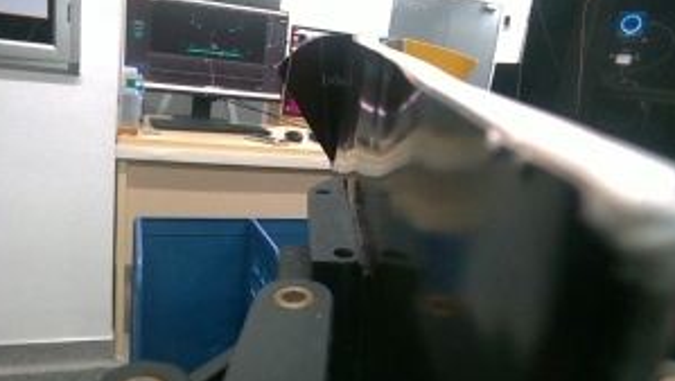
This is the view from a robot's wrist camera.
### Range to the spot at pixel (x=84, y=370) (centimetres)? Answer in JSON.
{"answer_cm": 146.8}

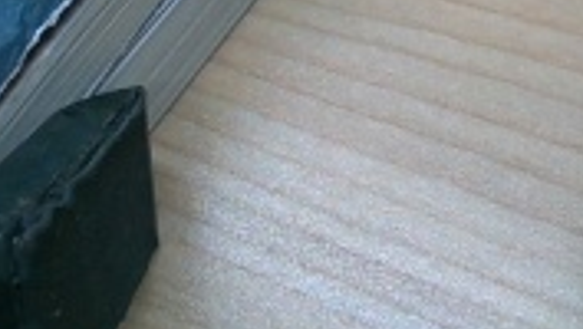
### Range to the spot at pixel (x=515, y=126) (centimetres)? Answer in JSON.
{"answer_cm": 10.9}

